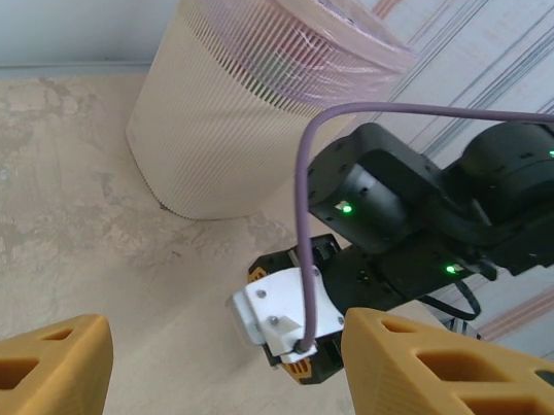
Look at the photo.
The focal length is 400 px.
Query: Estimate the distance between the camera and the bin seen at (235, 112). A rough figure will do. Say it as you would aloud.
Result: Forty-two centimetres.
